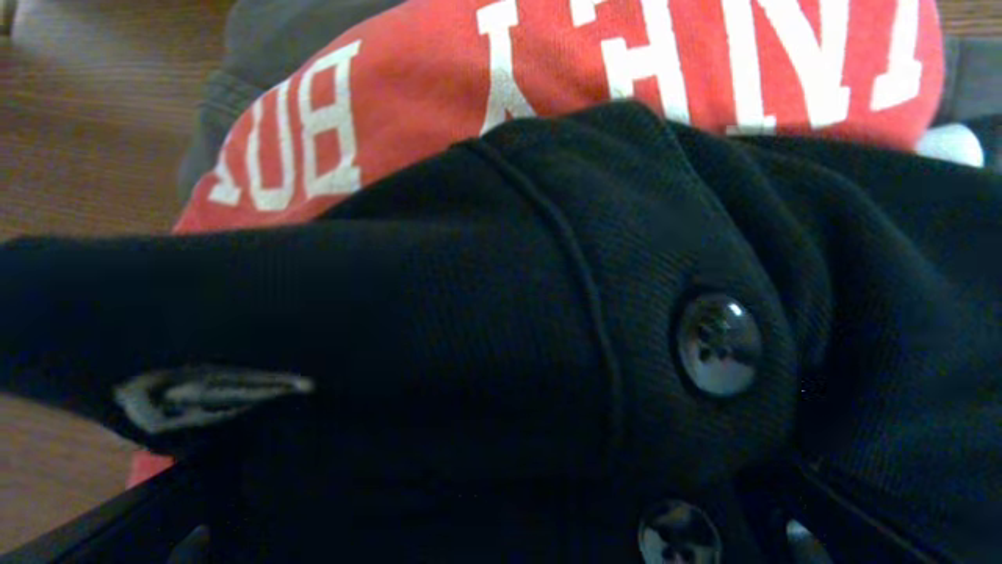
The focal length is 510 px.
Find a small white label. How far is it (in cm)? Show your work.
Location: (213, 397)
Edge pixels: (122, 408), (307, 377)
Size in pixels = sqrt((307 - 122)**2 + (408 - 377)**2) = 188 px
Real size ~ 2.5 cm
Distance from the camera = focal length * real size / size in pixels = 510 * 2.5 / 188 = 6.8 cm
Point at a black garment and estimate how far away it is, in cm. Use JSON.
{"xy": [468, 314], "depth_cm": 7.0}
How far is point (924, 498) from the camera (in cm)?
7.8
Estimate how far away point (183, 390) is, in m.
0.069
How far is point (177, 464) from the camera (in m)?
0.079
